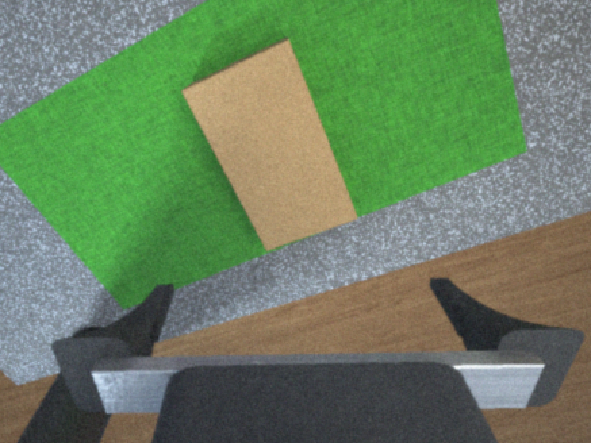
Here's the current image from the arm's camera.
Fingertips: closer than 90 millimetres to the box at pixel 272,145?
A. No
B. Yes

A

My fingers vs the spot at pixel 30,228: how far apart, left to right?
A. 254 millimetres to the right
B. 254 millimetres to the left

B

